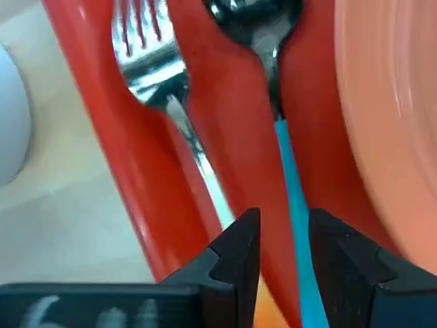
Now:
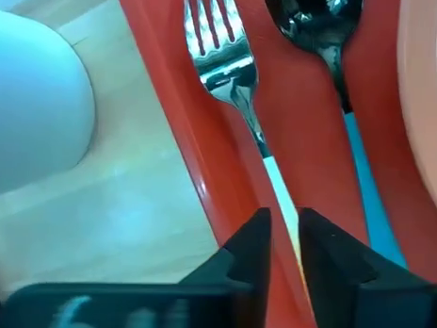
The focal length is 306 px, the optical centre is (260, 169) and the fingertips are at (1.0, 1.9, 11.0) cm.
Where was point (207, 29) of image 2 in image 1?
[135, 30]
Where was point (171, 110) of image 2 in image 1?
[101, 123]
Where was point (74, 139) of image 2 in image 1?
[9, 151]
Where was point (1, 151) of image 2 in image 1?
out of view
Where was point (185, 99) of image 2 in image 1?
[116, 109]
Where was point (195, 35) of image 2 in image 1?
[122, 36]
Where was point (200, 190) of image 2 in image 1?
[132, 210]
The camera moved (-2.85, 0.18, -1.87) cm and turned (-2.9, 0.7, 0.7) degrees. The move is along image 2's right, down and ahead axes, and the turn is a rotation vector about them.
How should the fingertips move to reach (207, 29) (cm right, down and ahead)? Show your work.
In image 1: (135, 30)
Lens distortion: small
Without the rotation = (135, 30) rotated by (2.9, -0.7, -0.7) degrees = (126, 12)
Disparity in x = 126 - 207 = -81 px
Pixels from centre = 126 - 260 = -134 px
Depth = (focal length * move right - pixels from centre * move ahead) / disparity = (306 * (-2.85) - (-134) * (-1.87)) / (-81) = (-872.1 - 250.58) / (-81) = -1122.68 / (-81) = 13.9 cm
Right of the camera = (x - centre x) * depth / focal length = (207 - 260) * 13.9 / 306 = -2.4 cm
Down from the camera = (y - centre y) * depth / focal length = (29 - 169) * 13.9 / 306 = -6.4 cm
From the fingertips = (right, down, depth) - fingertips = (-2.4, -6.4, 13.9) - (1.0, 1.9, 11.0) = (-3.4, -8.3, 2.9) cm
Between the fingers? no
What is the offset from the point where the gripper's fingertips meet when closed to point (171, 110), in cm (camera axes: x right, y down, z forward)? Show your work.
In image 1: (101, 123)
Lens distortion: small
Without the rotation = (101, 123) rotated by (2.9, -0.7, -0.7) degrees = (94, 109)
Disparity in x = 94 - 171 = -77 px
Pixels from centre = 94 - 260 = -166 px
Depth = (focal length * move right - pixels from centre * move ahead) / disparity = (306 * (-2.85) - (-166) * (-1.87)) / (-77) = (-872.1 - 310.42) / (-77) = -1182.52 / (-77) = 15.4 cm
Right of the camera = (x - centre x) * depth / focal length = (171 - 260) * 15.4 / 306 = -4.5 cm
Down from the camera = (y - centre y) * depth / focal length = (110 - 169) * 15.4 / 306 = -3.0 cm
From the fingertips = (right, down, depth) - fingertips = (-4.5, -3.0, 15.4) - (1.0, 1.9, 11.0) = (-5.5, -4.9, 4.4) cm
Between the fingers? no
